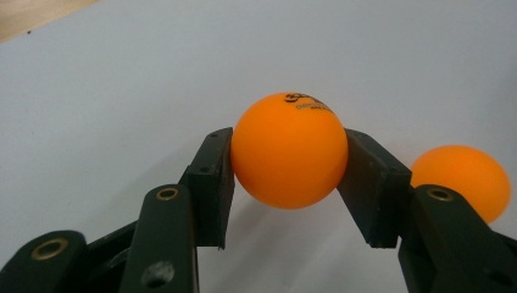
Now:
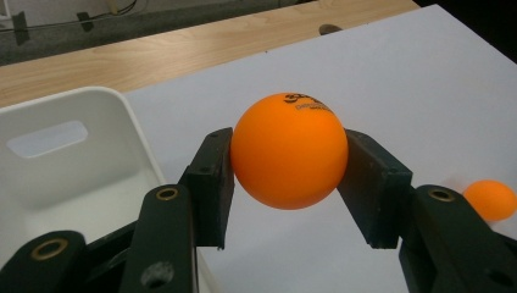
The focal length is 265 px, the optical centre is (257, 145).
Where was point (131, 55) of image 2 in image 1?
out of view
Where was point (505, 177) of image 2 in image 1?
[473, 121]
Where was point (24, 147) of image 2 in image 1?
out of view
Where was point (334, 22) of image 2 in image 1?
out of view
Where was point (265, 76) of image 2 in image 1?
[20, 73]
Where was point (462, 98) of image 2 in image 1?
[380, 14]
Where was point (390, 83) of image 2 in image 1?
[260, 23]
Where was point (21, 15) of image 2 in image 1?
out of view
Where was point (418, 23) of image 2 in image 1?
out of view
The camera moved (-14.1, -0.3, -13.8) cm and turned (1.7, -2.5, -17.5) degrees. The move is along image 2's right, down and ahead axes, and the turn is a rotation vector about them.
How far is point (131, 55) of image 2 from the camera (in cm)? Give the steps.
Same point in image 1: out of view, so can't triangulate
Depth ≈ 33.1 cm
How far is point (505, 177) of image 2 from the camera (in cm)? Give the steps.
Same point in image 1: (473, 121)
Lens distortion: small
Corrected for the turn = (473, 121) rotated by (-1.7, 2.5, 17.5) degrees = (489, 198)
Shift in y = 198 − 177 = 21 px
Pixels from centre = 198 − 145 = 53 px
Depth = (focal length × move down − pixels from centre × move ahead) / shift = (265 × (-0.3) − 53 × (-13.8)) / 21 = (-79.5 − (-731.4)) / 21 = 651.9 / 21 = 31.0 cm
